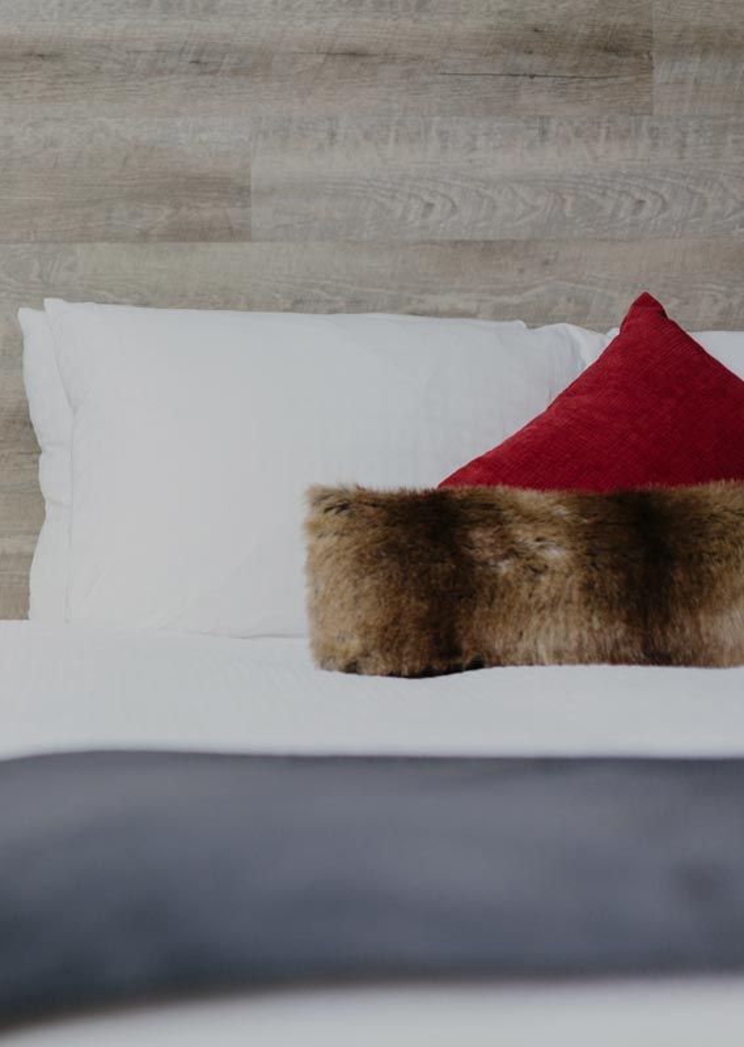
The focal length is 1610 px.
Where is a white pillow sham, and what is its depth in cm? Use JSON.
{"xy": [250, 445], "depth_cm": 201.2}
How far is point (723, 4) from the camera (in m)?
2.481
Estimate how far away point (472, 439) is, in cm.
208.8
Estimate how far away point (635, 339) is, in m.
2.082
